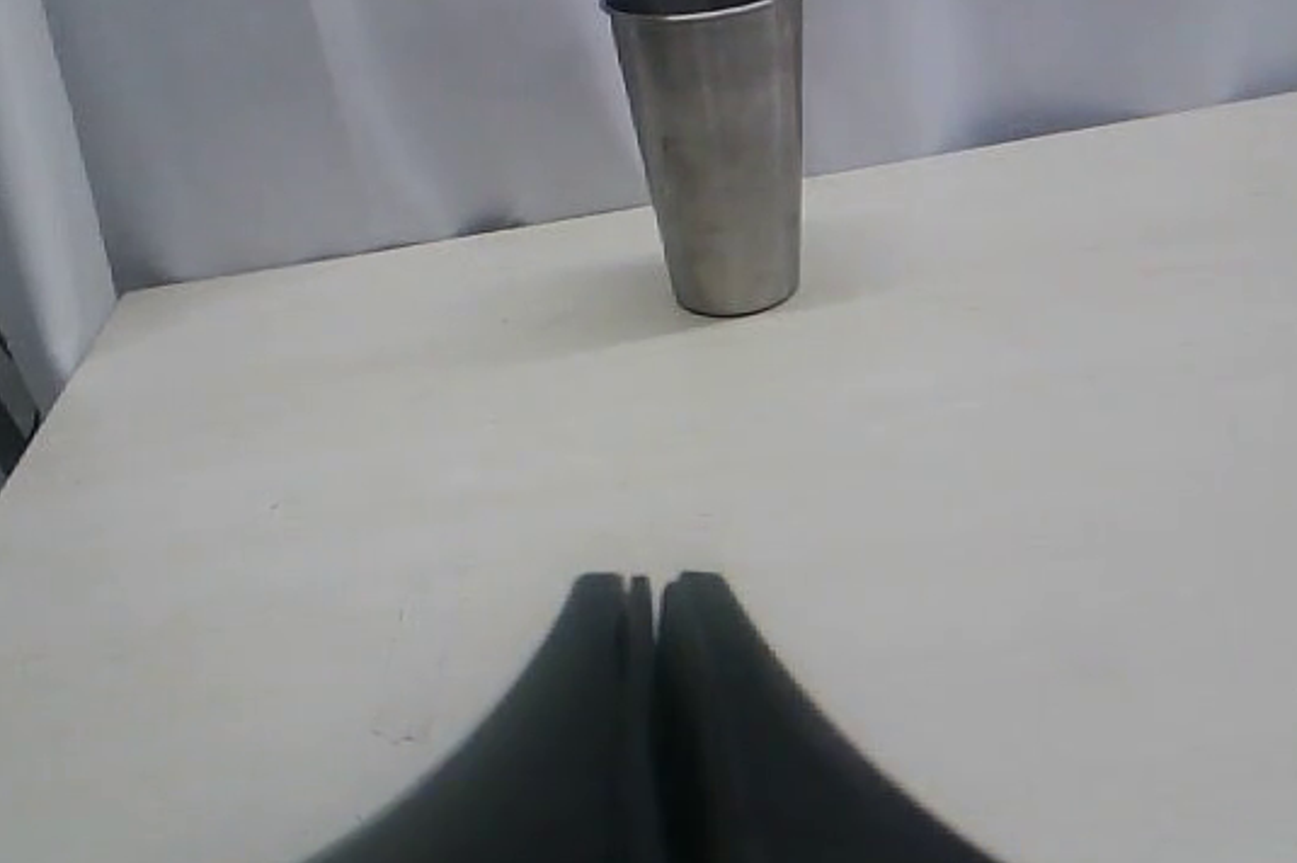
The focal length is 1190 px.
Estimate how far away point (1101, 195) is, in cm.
59.9
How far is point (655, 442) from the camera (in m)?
0.475
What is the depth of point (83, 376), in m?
0.596
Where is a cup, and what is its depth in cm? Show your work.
Position in the image: (721, 134)
Endpoints: (636, 136), (801, 136)
Size in the image = 801 - 636 = 165 px
Actual size ≈ 7.3 cm
Distance = focal length × actual size / size in the image = 1190 × 7.3 / 165 = 52.6 cm
